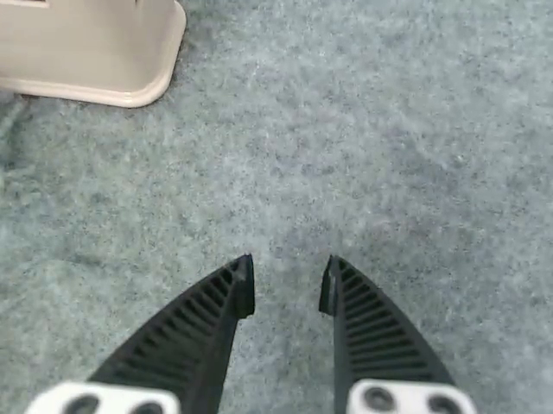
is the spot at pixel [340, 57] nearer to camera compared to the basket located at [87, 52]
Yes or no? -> no
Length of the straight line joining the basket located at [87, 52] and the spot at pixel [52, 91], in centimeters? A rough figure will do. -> roughly 4cm
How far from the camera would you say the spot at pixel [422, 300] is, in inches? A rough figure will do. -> roughly 7in
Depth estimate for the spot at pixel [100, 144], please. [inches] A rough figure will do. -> roughly 8in
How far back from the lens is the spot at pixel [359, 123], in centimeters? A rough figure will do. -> roughly 20cm
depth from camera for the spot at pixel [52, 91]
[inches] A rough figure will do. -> roughly 8in
